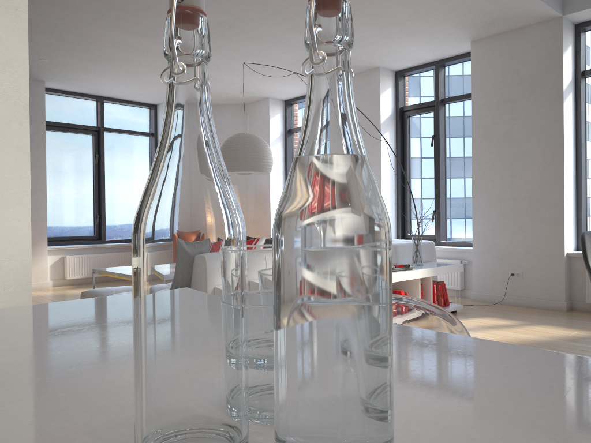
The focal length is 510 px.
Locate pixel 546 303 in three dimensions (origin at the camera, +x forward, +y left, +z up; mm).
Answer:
(5322, -2608, -855)

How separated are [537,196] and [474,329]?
5.94 feet

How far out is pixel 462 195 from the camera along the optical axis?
6517mm

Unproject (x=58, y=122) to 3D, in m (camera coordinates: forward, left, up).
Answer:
(7.91, 3.66, 1.53)

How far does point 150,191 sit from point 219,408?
0.12 metres

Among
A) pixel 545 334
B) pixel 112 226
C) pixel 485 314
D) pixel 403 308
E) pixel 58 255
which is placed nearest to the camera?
pixel 403 308

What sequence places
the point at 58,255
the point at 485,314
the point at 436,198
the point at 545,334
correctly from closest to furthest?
1. the point at 545,334
2. the point at 485,314
3. the point at 436,198
4. the point at 58,255

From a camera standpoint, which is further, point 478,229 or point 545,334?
point 478,229

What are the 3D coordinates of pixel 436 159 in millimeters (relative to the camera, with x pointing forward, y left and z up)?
(6639, -1831, 805)

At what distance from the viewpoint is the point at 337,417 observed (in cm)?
25

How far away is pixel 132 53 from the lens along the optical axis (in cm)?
621

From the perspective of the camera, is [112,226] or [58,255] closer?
[58,255]

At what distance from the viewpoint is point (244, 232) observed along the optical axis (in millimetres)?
295

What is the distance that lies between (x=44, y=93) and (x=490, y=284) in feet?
21.5

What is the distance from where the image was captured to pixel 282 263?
261 mm

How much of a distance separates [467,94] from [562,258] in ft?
7.70

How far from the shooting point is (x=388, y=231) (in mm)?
266

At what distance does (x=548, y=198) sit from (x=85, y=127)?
6763 mm

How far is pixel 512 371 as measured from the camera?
1.49 feet

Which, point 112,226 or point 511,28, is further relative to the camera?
point 112,226

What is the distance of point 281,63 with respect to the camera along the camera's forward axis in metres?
6.67

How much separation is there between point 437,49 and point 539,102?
1434 millimetres

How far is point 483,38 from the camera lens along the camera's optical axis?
580cm
